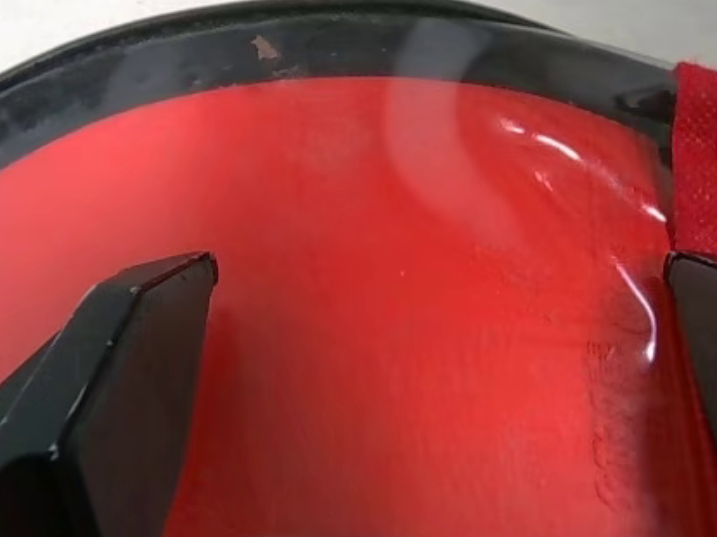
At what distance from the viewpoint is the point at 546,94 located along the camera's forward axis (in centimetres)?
12.1

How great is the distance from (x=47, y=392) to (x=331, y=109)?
7.6 cm

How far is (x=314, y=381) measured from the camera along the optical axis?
0.10 meters

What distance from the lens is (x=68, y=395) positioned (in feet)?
0.21

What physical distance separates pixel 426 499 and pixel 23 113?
0.333 ft

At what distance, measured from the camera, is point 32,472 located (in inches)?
2.36

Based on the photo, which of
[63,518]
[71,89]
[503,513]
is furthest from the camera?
[71,89]

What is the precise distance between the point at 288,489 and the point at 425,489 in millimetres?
19

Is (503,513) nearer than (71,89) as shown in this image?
Yes

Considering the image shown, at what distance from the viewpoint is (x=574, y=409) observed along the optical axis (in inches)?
3.89

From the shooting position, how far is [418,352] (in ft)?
0.34

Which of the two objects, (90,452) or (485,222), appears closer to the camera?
(90,452)

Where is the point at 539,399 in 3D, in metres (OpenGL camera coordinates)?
(0.026, -0.019, -0.100)

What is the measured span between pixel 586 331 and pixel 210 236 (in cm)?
6.4

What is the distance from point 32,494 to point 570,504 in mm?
66

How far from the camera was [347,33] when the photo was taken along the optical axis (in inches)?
5.23

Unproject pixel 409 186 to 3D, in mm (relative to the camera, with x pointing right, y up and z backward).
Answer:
(9, 14, -117)

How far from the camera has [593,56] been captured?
126 mm

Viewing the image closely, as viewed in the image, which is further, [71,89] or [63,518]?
[71,89]

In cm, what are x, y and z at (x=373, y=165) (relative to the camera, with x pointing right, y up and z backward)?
(0.3, 1.8, -11.9)

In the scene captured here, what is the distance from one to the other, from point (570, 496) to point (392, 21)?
0.298 ft

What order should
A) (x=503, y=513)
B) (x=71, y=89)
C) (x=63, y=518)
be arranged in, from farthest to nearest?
(x=71, y=89) > (x=503, y=513) > (x=63, y=518)

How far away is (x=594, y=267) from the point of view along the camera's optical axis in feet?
0.35
